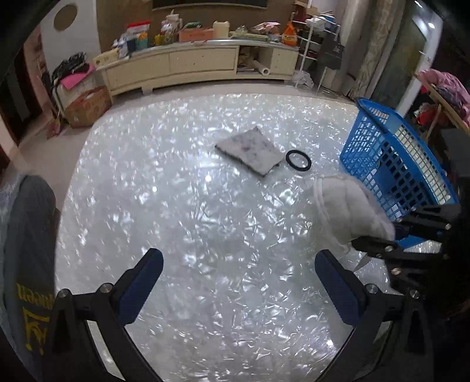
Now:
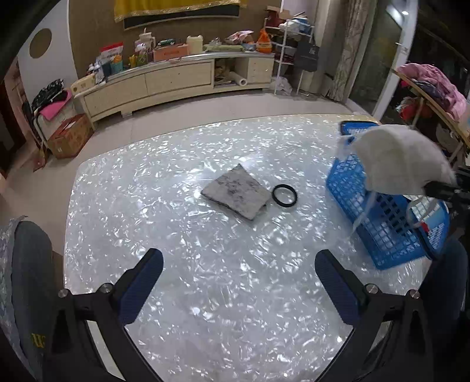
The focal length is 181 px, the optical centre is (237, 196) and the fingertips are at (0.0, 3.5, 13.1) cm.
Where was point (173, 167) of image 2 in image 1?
[191, 124]
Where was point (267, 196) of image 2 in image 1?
[281, 157]
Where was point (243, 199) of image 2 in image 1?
[256, 156]
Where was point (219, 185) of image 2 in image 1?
[234, 142]
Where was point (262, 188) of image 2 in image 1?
[277, 150]
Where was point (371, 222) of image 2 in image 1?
[383, 196]
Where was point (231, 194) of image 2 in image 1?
[246, 150]
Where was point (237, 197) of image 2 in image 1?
[251, 154]
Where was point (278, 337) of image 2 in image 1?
[279, 305]
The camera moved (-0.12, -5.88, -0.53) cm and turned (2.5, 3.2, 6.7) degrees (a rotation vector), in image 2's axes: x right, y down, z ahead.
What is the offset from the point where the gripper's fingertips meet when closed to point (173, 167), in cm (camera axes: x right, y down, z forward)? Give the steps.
In image 1: (191, 124)
Lens distortion: too large to triangulate
Depth by eye ≈ 33.5 cm
Right of the camera ≈ -12.5 cm
Down from the camera ≈ -5.8 cm
Offset = (right, down, depth) - fingertips = (-12.5, -5.8, 33.5) - (0.0, 3.5, 13.1) = (-12.5, -9.3, 20.4) cm
If I closed now, would that point be between the fingertips? no
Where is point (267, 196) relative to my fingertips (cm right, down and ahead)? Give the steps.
In image 1: (281, 157)
Lens distortion: small
Without the rotation = (281, 157) rotated by (-2.5, -3.2, -6.7) degrees = (266, 161)
Disparity in y = 161 - 196 = -35 px
Pixels from centre = 161 - 196 = -35 px
Depth = (focal length · move down - pixels from centre · move ahead) / disparity = (181 · (-5.88) - (-35) · (-0.53)) / (-35) = (-1064.28 - 18.55) / (-35) = -1082.83 / (-35) = 30.9 cm
Right of the camera = (x - centre x) · depth / focal length = (267 - 237) · 30.9 / 181 = 5.1 cm
Down from the camera = (y - centre y) · depth / focal length = (196 - 196) · 30.9 / 181 = 0.0 cm
Offset = (right, down, depth) - fingertips = (5.1, 0.0, 30.9) - (0.0, 3.5, 13.1) = (5.1, -3.5, 17.8) cm
If I closed now, would that point be between the fingertips? no
